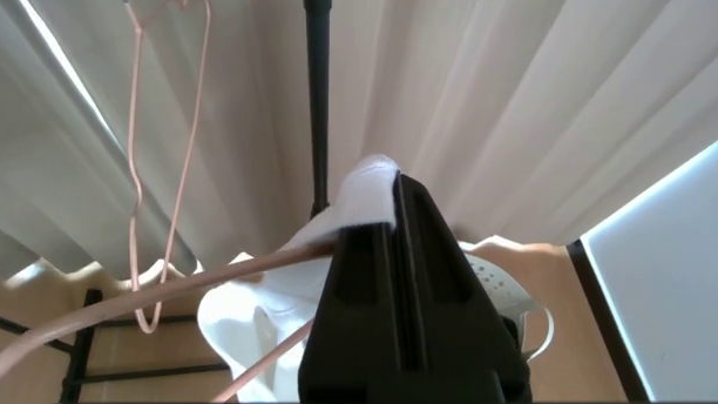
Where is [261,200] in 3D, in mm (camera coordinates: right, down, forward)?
(-265, -5, 1038)

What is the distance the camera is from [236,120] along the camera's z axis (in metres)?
0.771

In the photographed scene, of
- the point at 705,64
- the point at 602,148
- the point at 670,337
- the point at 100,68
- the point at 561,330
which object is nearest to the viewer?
the point at 100,68

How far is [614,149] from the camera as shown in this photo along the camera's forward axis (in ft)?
3.211

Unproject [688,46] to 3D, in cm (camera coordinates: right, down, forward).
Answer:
(60.8, -28.7, 69.2)

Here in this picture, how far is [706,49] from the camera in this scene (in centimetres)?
70.5

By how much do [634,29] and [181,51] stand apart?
2.517ft

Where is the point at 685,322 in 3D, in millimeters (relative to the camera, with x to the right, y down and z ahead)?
(950, 350, 1090)

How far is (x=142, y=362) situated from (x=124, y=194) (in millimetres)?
608

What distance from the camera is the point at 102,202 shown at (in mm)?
995

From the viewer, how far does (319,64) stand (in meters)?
0.364

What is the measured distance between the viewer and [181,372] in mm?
1203

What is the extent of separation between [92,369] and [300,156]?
0.994 m

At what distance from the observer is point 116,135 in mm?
752

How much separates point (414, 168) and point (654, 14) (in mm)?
537

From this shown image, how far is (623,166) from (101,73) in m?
1.255

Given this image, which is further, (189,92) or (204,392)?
(204,392)

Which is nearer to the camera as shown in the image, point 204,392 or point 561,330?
point 204,392

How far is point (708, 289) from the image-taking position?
1023mm

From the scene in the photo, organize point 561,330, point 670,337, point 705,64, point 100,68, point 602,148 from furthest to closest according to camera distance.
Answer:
point 561,330 > point 670,337 > point 602,148 > point 705,64 > point 100,68

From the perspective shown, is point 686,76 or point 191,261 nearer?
point 686,76

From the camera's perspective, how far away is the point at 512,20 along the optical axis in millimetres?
619

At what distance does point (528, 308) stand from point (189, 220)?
3.195 ft
